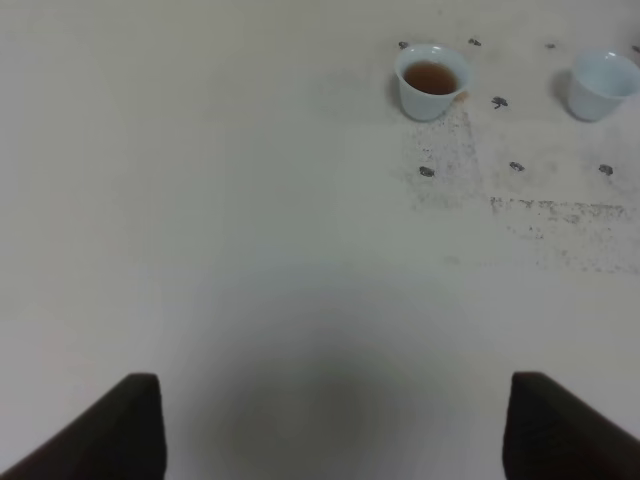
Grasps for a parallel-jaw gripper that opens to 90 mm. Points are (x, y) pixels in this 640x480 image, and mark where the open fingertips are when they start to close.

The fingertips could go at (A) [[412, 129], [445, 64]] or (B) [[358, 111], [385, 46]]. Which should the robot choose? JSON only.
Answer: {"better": "A", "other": "slips"}

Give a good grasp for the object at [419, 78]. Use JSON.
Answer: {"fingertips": [[377, 82], [476, 106]]}

